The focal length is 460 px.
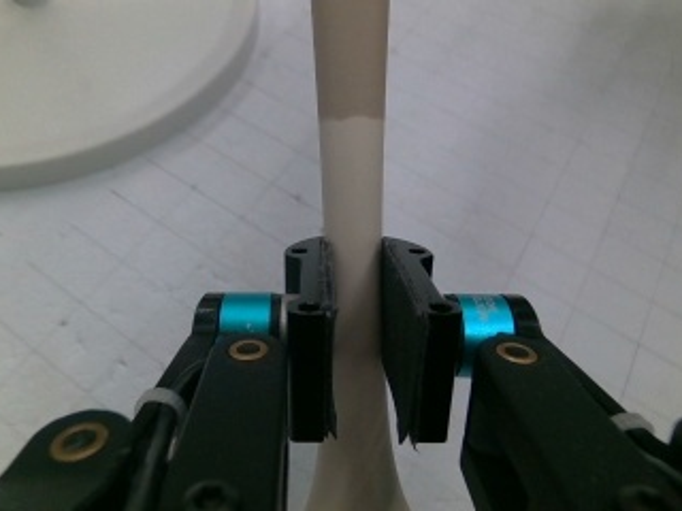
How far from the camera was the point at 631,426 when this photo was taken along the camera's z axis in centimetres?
6.2

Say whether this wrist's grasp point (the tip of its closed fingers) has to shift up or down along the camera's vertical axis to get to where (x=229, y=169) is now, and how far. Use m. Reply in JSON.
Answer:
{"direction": "up", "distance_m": 0.041}

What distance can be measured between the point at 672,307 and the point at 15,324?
229 millimetres

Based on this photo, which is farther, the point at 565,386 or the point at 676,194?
the point at 676,194

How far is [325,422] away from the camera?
0.078 meters

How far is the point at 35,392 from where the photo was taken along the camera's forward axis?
13.4 cm

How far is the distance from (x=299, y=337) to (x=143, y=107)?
0.146 meters

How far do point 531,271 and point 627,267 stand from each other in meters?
0.039

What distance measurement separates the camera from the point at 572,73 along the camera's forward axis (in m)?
0.232

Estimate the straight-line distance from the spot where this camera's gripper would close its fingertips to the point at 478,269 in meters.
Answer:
0.078

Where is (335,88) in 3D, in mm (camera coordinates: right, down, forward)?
(-1, -35, 97)

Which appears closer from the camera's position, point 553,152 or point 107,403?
point 107,403

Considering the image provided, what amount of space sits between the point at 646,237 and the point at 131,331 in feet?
0.646

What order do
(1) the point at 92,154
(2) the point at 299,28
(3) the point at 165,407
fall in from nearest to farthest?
(3) the point at 165,407 → (1) the point at 92,154 → (2) the point at 299,28

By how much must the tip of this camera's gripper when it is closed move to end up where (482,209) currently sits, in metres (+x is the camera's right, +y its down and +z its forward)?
(0.053, -0.024, 0.074)

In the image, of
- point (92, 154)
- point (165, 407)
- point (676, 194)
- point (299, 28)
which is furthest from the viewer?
point (299, 28)

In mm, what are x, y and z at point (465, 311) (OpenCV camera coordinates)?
(20, 9, 77)

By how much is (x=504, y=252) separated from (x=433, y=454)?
7.9cm

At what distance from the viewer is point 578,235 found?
0.612 ft

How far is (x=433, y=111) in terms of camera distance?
209 mm

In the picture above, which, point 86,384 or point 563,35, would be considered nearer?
point 86,384

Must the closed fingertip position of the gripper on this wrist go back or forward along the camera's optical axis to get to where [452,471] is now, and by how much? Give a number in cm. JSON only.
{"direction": "forward", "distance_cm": 2.7}

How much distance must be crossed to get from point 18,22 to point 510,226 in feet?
0.745

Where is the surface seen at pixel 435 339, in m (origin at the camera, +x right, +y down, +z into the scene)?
(0.015, 0.013, 0.073)

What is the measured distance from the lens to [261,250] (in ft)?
0.547

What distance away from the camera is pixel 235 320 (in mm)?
77

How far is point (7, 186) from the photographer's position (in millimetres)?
163
